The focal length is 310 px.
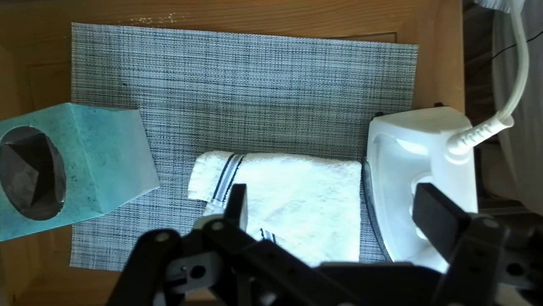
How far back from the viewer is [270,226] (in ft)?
1.313

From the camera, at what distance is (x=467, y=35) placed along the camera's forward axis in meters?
0.751

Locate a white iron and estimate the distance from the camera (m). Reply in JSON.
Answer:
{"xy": [396, 169], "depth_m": 0.353}

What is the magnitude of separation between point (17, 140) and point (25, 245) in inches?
9.22

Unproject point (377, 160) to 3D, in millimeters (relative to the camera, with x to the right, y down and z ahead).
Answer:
(125, 7, 371)

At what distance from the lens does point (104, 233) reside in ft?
1.430

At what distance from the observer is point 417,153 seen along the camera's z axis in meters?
0.307

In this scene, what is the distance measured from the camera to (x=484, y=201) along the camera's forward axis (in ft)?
2.874

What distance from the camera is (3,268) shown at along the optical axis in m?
0.450

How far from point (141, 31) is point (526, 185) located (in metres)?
0.767

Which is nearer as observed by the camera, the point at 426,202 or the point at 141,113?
the point at 426,202

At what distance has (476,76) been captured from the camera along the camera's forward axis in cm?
76.2

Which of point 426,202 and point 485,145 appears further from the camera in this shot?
point 485,145

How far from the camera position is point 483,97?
755mm

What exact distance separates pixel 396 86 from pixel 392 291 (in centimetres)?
36.0

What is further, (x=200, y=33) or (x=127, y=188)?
(x=200, y=33)

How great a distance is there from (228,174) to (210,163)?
25 millimetres

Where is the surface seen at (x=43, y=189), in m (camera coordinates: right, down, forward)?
(-0.224, 0.034, 0.303)
